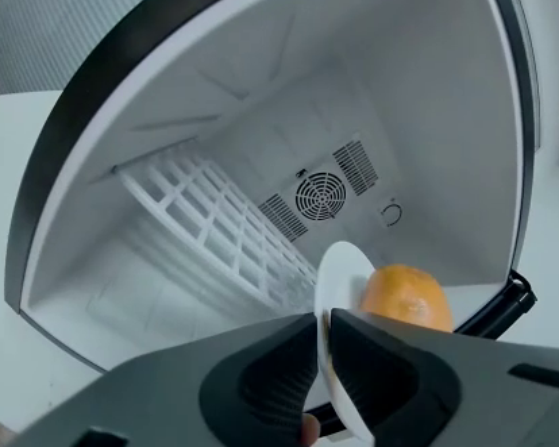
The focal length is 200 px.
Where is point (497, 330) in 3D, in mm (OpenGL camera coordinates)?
(277, -154, -159)

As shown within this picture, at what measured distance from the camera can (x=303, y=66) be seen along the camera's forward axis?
0.679 ft

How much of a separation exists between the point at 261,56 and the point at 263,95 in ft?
0.452

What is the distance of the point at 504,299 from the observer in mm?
166

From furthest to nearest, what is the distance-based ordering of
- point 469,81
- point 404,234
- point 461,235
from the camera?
point 404,234, point 461,235, point 469,81

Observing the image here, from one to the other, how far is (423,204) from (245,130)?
0.306 m

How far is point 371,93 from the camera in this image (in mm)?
222

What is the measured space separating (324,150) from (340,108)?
0.063 meters

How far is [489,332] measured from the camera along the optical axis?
16.3 centimetres

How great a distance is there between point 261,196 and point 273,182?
1.08 inches

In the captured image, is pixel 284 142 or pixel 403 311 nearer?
pixel 403 311

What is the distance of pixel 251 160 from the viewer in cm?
27.5

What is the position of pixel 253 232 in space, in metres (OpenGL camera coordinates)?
(-0.029, -0.011, -0.231)

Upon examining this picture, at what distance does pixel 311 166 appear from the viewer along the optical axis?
283 millimetres

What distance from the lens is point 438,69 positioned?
100 mm

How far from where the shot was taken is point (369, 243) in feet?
1.184

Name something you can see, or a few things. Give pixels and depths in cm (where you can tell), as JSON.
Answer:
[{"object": "plate", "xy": [338, 293]}, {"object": "bun", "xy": [404, 300], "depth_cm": 11.4}, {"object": "round fan vent", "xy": [317, 193], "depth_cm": 29.4}]

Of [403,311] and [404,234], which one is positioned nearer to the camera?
[403,311]
